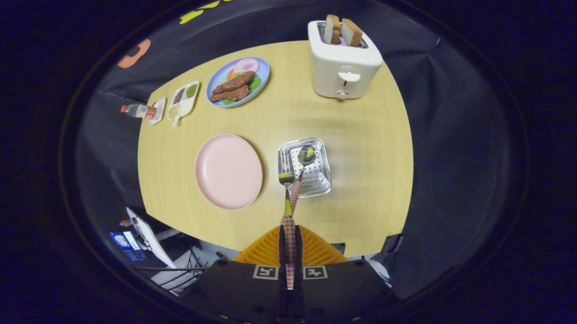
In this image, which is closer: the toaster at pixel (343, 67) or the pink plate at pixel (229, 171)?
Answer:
That's the toaster.
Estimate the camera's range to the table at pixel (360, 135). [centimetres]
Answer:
31.0 cm, roughly.
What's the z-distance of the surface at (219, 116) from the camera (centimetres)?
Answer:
35.6 cm.
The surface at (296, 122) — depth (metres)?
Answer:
About 0.331 m.
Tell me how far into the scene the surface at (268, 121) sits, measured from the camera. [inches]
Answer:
Its depth is about 13.3 in.
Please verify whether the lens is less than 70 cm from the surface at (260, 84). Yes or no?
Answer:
Yes
